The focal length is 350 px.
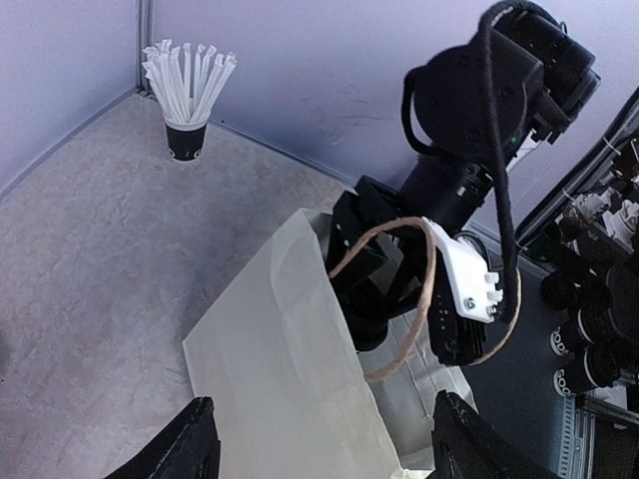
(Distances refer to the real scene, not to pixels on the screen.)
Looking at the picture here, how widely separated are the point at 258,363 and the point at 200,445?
20.8 cm

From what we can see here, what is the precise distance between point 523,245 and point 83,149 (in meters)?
1.002

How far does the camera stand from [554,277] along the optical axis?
69.4cm

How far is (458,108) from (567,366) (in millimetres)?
675

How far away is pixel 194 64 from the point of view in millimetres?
557

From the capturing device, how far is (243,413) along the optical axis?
0.948ft

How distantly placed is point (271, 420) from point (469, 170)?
0.241 metres

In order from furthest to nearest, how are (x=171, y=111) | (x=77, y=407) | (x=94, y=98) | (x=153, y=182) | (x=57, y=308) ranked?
(x=94, y=98)
(x=153, y=182)
(x=171, y=111)
(x=57, y=308)
(x=77, y=407)

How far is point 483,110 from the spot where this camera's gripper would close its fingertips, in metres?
0.132

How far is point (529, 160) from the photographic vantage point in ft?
2.031

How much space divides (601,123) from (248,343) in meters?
0.708

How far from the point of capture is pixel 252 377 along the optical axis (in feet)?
0.934

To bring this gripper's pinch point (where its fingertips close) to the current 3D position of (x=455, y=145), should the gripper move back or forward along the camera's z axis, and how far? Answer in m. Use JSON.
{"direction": "forward", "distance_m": 0.063}

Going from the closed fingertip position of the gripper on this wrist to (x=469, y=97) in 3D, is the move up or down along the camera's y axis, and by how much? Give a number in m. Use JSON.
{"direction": "up", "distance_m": 0.117}

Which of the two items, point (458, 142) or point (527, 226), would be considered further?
point (527, 226)

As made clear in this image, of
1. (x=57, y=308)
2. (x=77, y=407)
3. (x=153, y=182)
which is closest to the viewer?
(x=77, y=407)

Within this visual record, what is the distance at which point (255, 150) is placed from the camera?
72.6 cm

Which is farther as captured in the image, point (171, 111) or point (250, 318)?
point (171, 111)

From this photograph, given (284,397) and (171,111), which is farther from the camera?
(171,111)

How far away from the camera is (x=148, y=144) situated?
0.655 metres

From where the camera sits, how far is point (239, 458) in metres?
0.281

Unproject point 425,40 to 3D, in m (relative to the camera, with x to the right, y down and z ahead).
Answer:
(0.188, -0.357, 0.541)

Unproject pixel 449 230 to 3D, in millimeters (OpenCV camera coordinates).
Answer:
(92, -7, 239)

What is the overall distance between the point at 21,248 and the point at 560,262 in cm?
112.2

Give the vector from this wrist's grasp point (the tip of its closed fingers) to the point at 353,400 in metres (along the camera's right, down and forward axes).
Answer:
(0.020, 0.049, 0.109)

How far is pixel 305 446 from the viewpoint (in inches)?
8.85

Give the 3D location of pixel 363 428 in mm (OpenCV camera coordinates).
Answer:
(27, 115, 194)
